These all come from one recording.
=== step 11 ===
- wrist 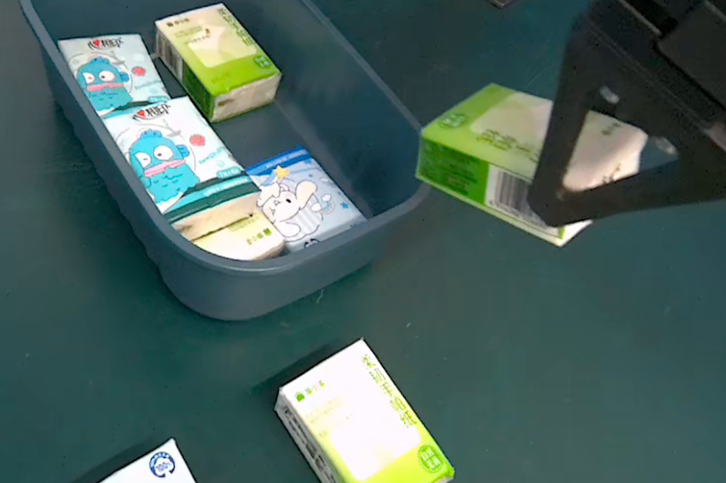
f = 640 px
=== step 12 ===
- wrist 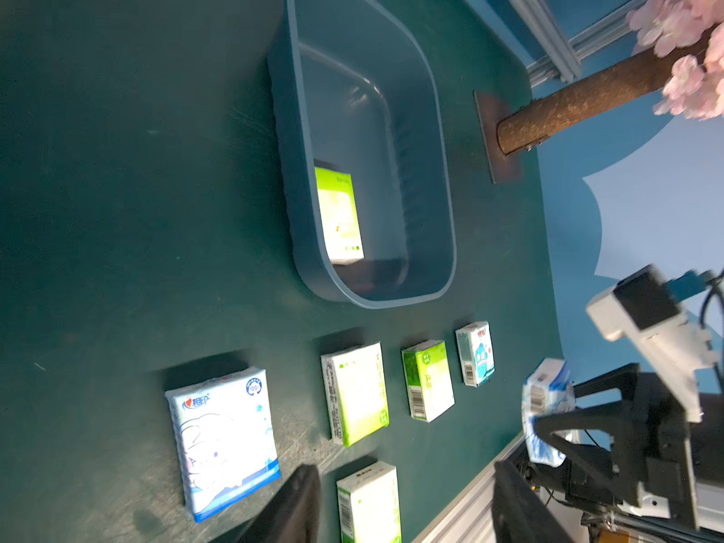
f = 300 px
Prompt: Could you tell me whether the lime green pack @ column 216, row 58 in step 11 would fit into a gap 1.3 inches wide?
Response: Nope

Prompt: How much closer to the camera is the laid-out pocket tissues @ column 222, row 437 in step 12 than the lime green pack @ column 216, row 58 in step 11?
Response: 8.5 inches

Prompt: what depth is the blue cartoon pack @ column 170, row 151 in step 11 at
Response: 13.1 inches

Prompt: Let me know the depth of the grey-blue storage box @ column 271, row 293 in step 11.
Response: 12.4 inches

